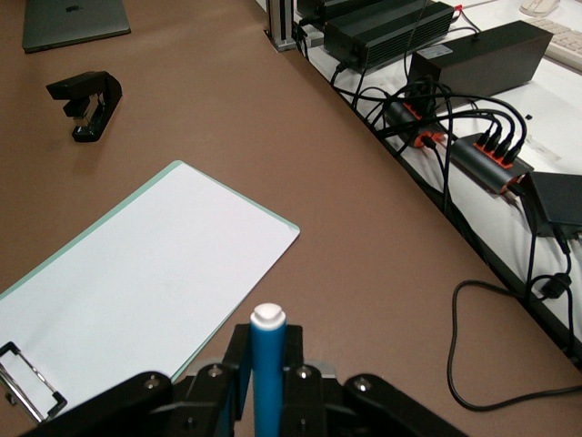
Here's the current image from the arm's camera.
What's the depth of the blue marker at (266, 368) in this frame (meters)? 0.148m.
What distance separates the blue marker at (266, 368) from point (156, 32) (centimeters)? 82.5cm.
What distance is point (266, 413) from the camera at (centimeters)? 15.3cm.
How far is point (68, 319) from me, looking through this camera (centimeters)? 36.5cm.
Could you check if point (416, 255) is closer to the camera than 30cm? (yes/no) No.
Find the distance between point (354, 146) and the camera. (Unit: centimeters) 52.6cm.
